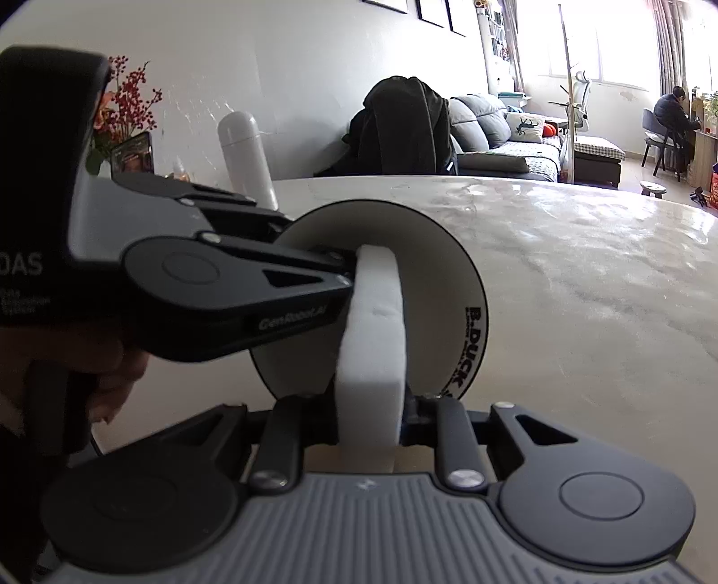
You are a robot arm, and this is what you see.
- Can you measure pixel (169, 172) to the soft white sponge at (374, 341), in cm? Roughly is fine. Just the number.
= 95
- Can you measure pixel (282, 117) to pixel (228, 54), in cm? Roughly is fine. Just the number.
= 33
- Can you measure pixel (132, 96) to pixel (501, 50), in cm? Roughly is fine. Just the number.
= 441
- Can you measure pixel (364, 367) to pixel (520, 70), in cm? Roughly is fine. Just the number.
= 504
